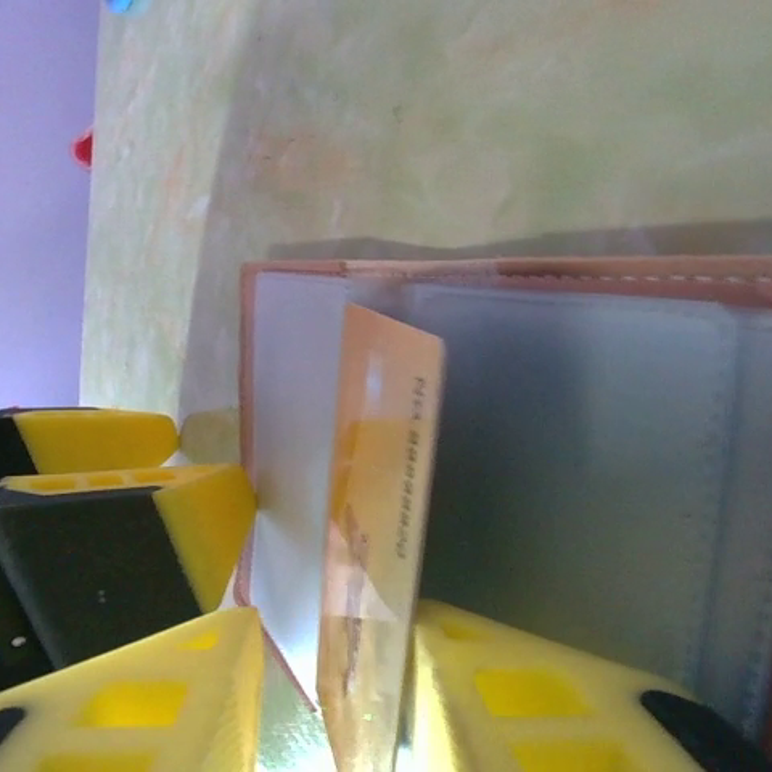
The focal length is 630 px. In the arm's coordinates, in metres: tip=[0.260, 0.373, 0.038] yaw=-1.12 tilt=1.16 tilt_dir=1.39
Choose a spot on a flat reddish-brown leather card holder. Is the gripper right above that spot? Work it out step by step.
Flat reddish-brown leather card holder: at (523, 274)
Spot straight below the gripper: (357, 628)
Error right in the image ≈ 0.016 m
Error up in the image ≈ 0.054 m
Image right, in the arm's axes = (cos(yaw), sin(yaw)) = (cos(-1.12), sin(-1.12)) = (0.436, -0.900)
Image up, in the arm's axes = (-sin(yaw), cos(yaw)) = (0.900, 0.436)
Move = error right × image right + error up × image up = 0.016 × (0.436, -0.900) + 0.054 × (0.900, 0.436) = (0.056, 0.009) m
New position = tip + move = (0.260, 0.373) + (0.056, 0.009) = (0.316, 0.382) m
Length of the move = √(0.056² + 0.009²) = 0.057 m
Lined up (within 0.02 m)? 0.057 ≥ 0.02, so no
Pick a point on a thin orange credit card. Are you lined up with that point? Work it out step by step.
Thin orange credit card: at (380, 513)
Spot straight below the gripper: (357, 628)
Error right in the image ≈ 0.010 m
Error up in the image ≈ 0.018 m
Image right, in the arm's axes = (cos(yaw), sin(yaw)) = (cos(-1.12), sin(-1.12)) = (0.436, -0.900)
Image up, in the arm's axes = (-sin(yaw), cos(yaw)) = (0.900, 0.436)
Move = error right × image right + error up × image up = 0.010 × (0.436, -0.900) + 0.018 × (0.900, 0.436) = (0.021, -0.001) m
New position = tip + move = (0.260, 0.373) + (0.021, -0.001) = (0.281, 0.372) m
Length of the move = √(0.021² + (-0.001)²) = 0.021 m
Lined up (within 0.02 m)? 0.021 ≥ 0.02, so no
